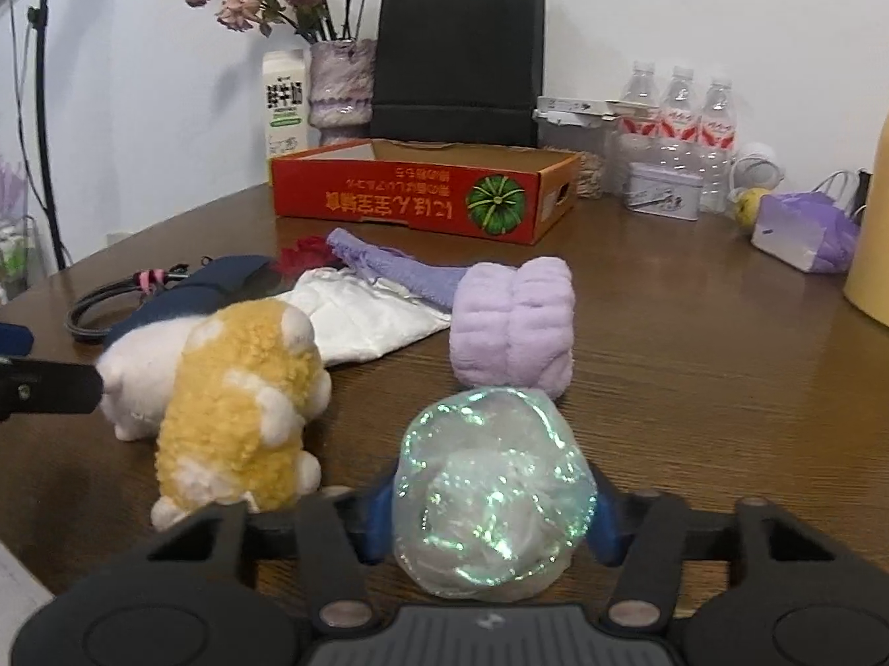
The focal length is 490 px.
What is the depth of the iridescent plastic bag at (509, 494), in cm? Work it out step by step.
Actual span ≈ 4.7 cm
Endpoints: (395, 487), (595, 501)
Span in the image = √((595 - 395)² + (501 - 487)²) = 200 px
Depth = focal length · actual span / span in the image = 490 · 4.7 / 200 = 11.5 cm
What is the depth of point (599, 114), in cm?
58.5
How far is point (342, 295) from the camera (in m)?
0.277
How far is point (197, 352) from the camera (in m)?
0.166
